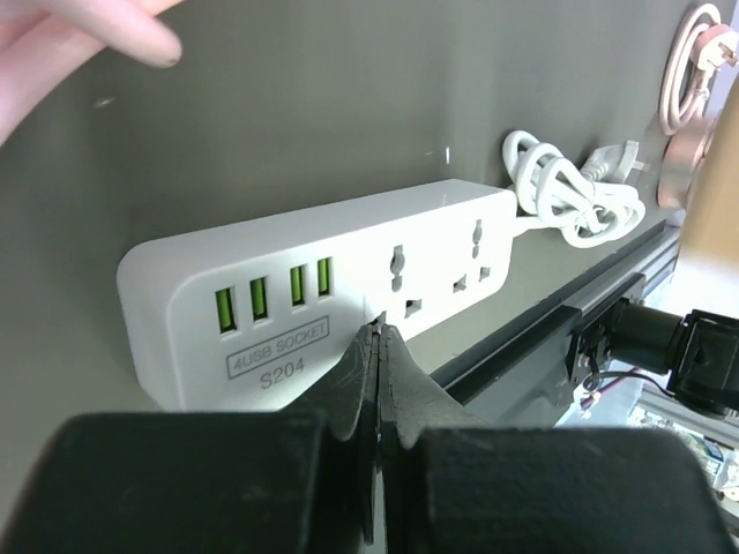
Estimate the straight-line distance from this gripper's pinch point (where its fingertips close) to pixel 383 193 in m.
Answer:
0.06

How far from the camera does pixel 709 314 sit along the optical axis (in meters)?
0.41

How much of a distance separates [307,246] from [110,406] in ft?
0.24

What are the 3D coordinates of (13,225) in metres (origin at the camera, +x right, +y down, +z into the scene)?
(-0.081, -0.012, 0.100)

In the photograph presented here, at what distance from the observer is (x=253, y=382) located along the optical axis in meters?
0.12

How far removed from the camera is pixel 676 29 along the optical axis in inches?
15.66

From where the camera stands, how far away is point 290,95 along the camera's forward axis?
5.55 inches

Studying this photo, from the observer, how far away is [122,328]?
123 mm

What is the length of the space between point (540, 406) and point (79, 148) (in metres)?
0.39

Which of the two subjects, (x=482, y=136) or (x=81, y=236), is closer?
(x=81, y=236)

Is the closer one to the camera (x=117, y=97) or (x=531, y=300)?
(x=117, y=97)

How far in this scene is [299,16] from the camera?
0.14 metres

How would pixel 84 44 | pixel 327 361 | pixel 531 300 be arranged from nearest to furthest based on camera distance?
1. pixel 84 44
2. pixel 327 361
3. pixel 531 300

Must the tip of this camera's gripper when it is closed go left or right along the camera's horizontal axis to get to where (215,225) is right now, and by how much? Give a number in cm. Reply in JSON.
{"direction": "left", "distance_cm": 4.9}

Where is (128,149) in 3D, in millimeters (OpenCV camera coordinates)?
(-62, -32, 112)

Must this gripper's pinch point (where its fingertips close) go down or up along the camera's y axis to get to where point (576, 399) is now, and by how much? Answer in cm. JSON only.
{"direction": "down", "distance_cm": 10.8}

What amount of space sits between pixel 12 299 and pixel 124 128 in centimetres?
4.8

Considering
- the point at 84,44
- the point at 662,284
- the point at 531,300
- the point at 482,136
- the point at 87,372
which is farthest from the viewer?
the point at 662,284

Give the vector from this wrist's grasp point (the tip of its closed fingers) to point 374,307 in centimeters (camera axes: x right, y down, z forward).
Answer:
(-0.1, -0.9, 0.2)

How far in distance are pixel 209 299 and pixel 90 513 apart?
0.264ft

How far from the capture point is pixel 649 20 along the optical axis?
344 millimetres

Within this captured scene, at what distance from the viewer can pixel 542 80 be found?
0.25 m

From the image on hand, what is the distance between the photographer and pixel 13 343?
0.11m

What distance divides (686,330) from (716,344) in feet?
0.09

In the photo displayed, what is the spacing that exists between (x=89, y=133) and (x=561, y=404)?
44.2 cm

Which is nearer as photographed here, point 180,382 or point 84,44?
point 84,44

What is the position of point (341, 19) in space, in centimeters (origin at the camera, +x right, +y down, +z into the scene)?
(-1.1, -8.5, 14.6)
